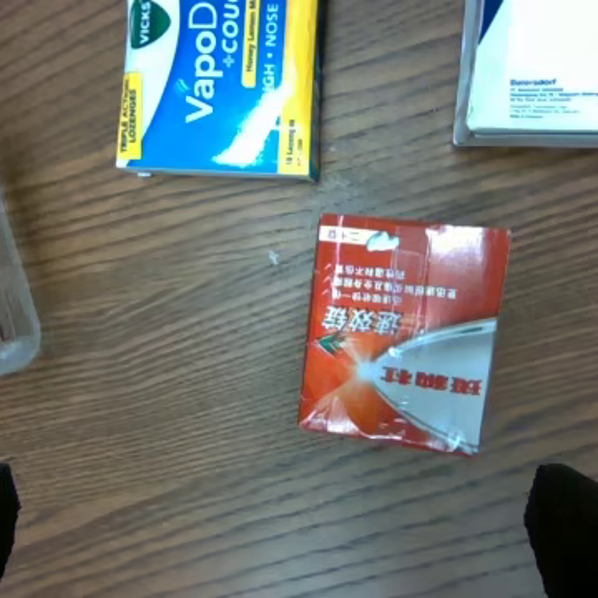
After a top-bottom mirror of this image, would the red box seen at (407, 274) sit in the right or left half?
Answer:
right
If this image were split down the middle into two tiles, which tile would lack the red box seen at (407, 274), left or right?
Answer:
left
